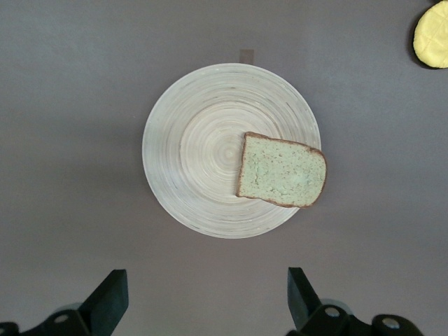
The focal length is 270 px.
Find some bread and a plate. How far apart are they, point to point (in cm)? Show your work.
Bread: pixel (282, 173), depth ≈ 45.3 cm
Plate: pixel (198, 122), depth ≈ 47.3 cm
Gap across the image ≈ 16.7 cm
Depth gap = 47.3 - 45.3 = 2.0 cm
Total distance = √(gap across the image² + depth gap²) = √(16.7² + 2.0²) = 16.8 cm
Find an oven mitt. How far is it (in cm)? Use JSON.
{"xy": [431, 31], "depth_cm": 42.1}
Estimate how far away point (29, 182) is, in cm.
52.6
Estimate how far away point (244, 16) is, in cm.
44.3
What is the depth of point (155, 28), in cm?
45.2
